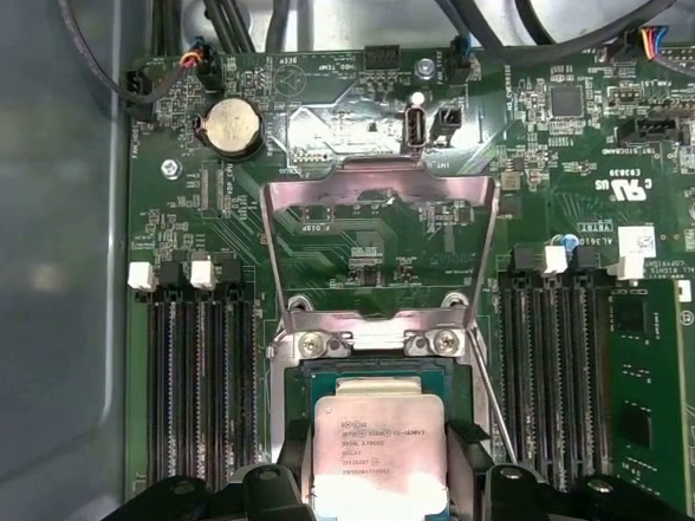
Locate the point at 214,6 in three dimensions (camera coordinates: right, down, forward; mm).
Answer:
(-53, -102, 187)

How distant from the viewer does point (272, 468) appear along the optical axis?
114mm

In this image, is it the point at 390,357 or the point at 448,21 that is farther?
the point at 448,21

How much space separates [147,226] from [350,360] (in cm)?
8.9

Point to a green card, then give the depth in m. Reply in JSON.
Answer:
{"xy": [647, 384], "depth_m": 0.140}

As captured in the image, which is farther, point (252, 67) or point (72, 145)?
point (252, 67)

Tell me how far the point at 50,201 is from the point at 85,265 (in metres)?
0.025

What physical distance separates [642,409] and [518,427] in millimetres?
39

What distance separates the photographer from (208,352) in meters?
0.166

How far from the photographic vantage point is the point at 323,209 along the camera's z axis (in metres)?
0.171

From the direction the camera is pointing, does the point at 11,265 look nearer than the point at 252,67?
Yes

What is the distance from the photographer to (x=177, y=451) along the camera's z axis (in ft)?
0.537

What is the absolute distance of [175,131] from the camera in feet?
0.572

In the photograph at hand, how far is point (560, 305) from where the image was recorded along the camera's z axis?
0.532 feet

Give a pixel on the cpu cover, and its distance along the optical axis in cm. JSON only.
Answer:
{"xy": [378, 182], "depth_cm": 16.9}

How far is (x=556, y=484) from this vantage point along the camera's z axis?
159 mm

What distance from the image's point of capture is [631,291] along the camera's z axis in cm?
14.6

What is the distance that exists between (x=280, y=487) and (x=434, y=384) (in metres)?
0.069

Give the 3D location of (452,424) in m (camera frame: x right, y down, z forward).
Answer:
(0.034, 0.053, 0.150)
